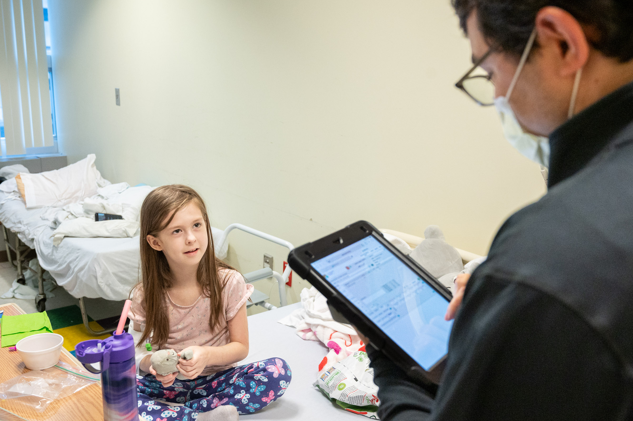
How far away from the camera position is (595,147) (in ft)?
1.59

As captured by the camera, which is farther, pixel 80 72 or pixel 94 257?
pixel 80 72

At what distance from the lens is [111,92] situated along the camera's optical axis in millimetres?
4316

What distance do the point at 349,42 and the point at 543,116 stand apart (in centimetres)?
203

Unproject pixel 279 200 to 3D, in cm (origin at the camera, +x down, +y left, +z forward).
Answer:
(-6, 21, 296)

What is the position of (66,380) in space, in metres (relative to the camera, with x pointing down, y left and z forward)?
(0.39, 0.58, 1.20)

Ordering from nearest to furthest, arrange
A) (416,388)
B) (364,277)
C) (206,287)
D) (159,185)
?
(416,388) → (364,277) → (206,287) → (159,185)

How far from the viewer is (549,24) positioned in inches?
19.3

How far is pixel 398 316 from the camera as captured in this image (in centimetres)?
83

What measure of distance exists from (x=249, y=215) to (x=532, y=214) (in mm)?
2832

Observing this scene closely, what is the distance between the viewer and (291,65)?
2.77 meters

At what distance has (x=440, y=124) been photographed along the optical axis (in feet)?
7.06

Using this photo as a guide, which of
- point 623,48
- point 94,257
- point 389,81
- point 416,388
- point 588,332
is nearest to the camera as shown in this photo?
point 588,332

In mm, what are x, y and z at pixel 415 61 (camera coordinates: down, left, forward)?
(-616, -409, 2201)

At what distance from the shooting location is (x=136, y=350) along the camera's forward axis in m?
1.52

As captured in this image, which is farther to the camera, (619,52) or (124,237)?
(124,237)

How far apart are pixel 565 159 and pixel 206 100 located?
308cm

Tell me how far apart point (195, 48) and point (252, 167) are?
3.04 ft

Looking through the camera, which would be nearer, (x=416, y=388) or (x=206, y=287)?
(x=416, y=388)

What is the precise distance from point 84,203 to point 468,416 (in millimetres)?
3632

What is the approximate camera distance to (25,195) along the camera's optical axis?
4.01 meters

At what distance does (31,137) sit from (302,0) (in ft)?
11.3

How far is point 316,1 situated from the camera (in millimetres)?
2590
